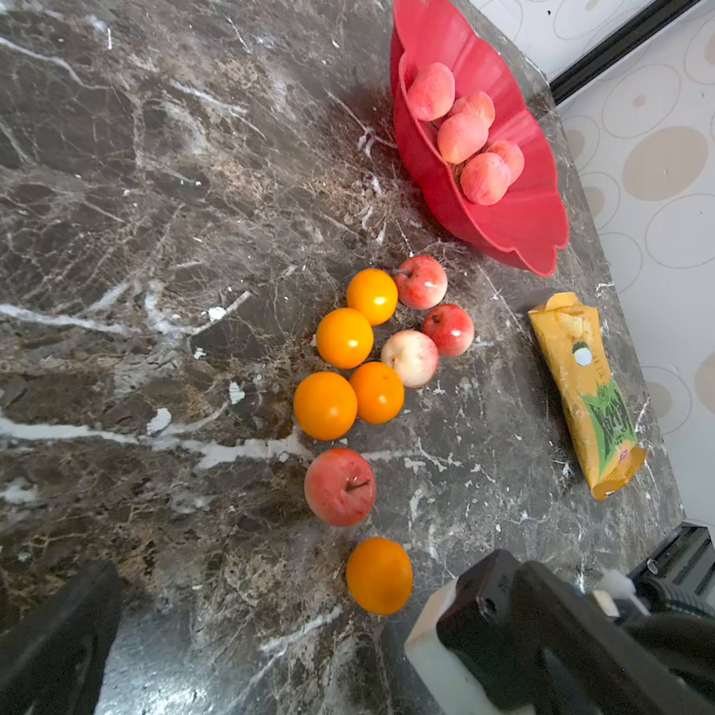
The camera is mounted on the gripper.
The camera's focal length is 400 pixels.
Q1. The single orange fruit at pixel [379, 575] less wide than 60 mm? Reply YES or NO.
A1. YES

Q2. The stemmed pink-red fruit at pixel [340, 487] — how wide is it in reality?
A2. About 34 mm

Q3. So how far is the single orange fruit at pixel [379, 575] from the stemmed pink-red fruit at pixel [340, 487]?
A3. About 45 mm

